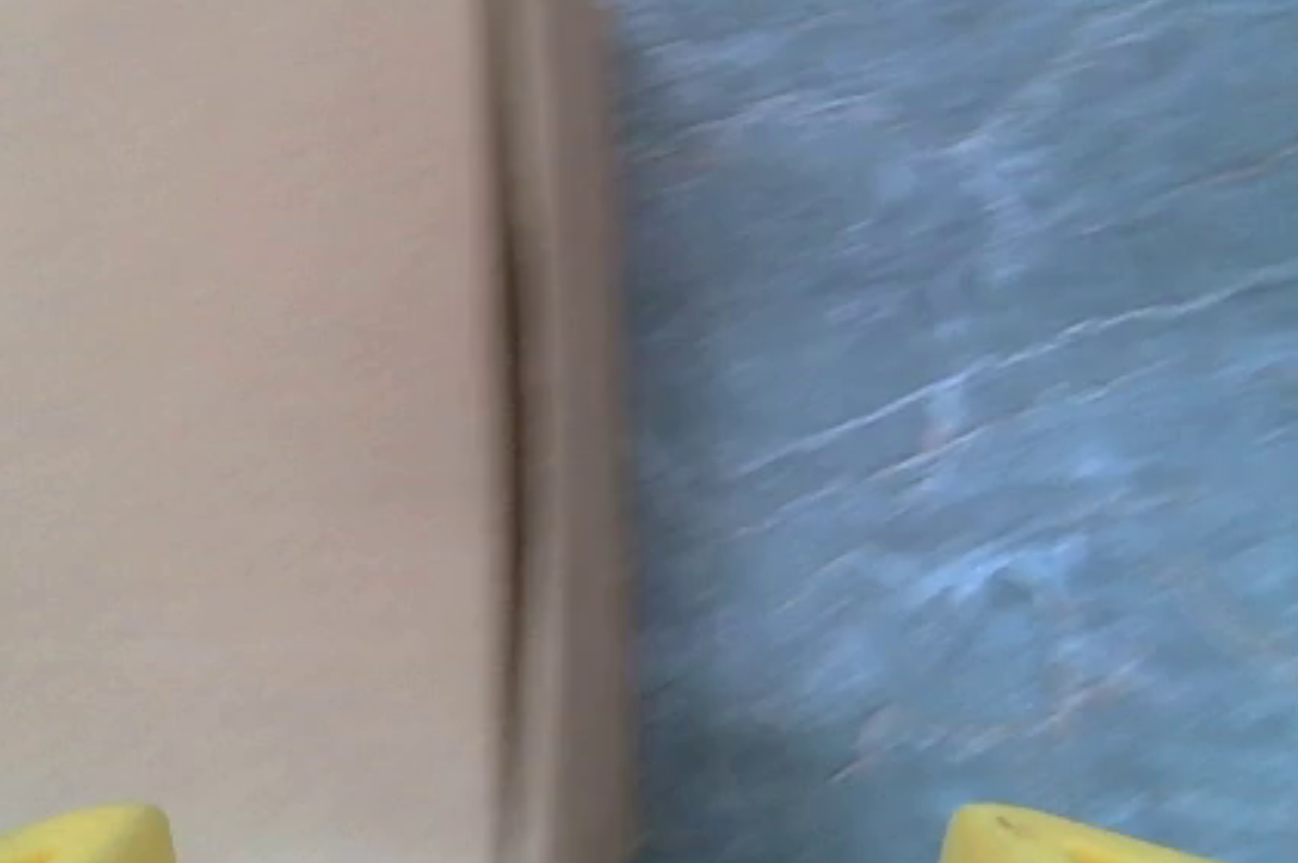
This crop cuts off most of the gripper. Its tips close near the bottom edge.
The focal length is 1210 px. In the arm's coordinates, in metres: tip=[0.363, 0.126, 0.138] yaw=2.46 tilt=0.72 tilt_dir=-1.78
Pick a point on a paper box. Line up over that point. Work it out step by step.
Paper box: pixel (16, 417)
Spot straight below the gripper: (824, 729)
Offset right in the picture ≈ -0.133 m
Offset up in the picture ≈ 0.054 m
Picture right, in the arm's axes = (cos(yaw), sin(yaw)) = (cos(2.46), sin(2.46)) = (-0.777, 0.630)
Picture up, in the arm's axes = (-sin(yaw), cos(yaw)) = (-0.630, -0.777)
Move = offset right · picture right + offset up · picture up = -0.133 · (-0.777, 0.630) + 0.054 · (-0.630, -0.777) = (0.069, -0.126) m
Target = tip + move = (0.363, 0.126) + (0.069, -0.126) = (0.432, 0.000) m
Length of the move = √(0.069² + (-0.126)²) = 0.144 m
Lined up before the move (within 0.02 m)? 0.144 ≥ 0.02, so no
